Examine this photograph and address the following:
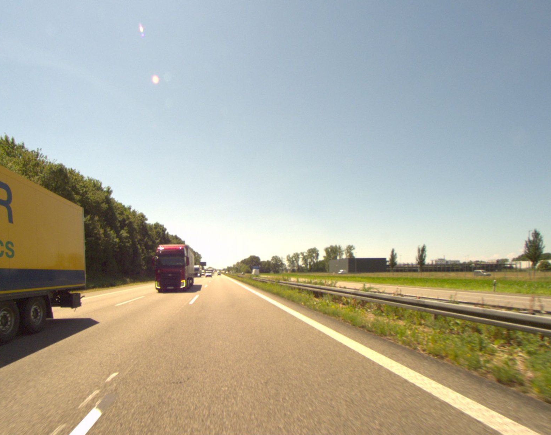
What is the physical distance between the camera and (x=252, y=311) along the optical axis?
12.3 meters

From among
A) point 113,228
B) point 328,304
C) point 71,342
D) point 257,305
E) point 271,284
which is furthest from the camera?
point 113,228

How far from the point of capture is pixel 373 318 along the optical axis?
34.3 ft

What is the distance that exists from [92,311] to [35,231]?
6.44m

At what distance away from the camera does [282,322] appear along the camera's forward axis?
9800mm

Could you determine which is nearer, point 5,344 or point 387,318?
point 5,344

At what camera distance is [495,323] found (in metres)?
6.40

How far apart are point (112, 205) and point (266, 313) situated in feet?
159

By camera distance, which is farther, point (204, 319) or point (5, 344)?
point (204, 319)

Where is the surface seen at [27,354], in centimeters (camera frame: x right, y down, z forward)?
(-523, 282, 555)

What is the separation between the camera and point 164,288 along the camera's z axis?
77.6 feet

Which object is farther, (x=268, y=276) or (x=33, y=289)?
(x=268, y=276)

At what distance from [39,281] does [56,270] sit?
40.3 inches

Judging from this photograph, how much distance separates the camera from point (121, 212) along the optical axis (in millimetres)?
56669

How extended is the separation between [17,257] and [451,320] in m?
9.91

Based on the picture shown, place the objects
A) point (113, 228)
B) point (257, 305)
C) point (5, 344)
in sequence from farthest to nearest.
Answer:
point (113, 228), point (257, 305), point (5, 344)

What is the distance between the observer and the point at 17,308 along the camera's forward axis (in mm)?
6426

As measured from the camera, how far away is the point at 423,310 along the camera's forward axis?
27.5 ft

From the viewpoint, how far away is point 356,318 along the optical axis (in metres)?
10.6

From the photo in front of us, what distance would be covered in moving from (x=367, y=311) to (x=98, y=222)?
3797cm

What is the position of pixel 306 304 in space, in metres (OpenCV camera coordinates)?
(1.29, 3.80, 13.99)

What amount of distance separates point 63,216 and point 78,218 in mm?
1069

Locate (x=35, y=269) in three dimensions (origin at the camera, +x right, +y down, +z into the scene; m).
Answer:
(-6.19, 1.24, 7.15)
